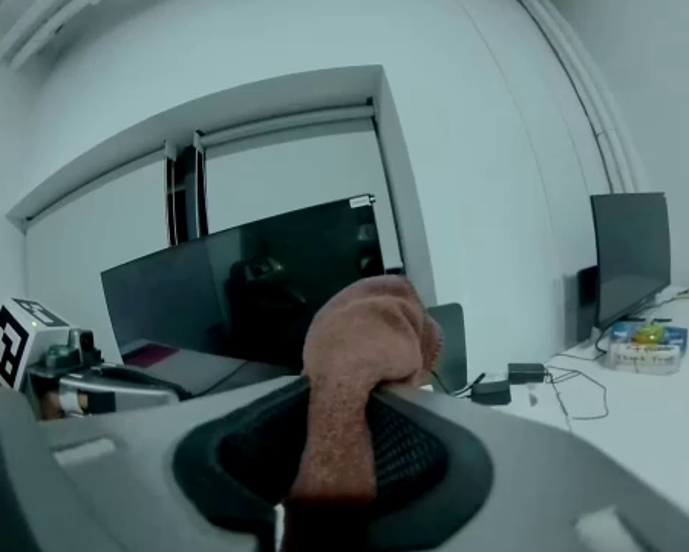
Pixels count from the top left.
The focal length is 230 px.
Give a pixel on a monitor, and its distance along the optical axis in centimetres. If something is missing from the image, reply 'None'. (251, 272), 31.0 centimetres
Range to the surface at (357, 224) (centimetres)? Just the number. 27.2
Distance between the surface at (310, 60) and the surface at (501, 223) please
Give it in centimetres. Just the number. 82.1
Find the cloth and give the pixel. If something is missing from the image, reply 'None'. (359, 350)
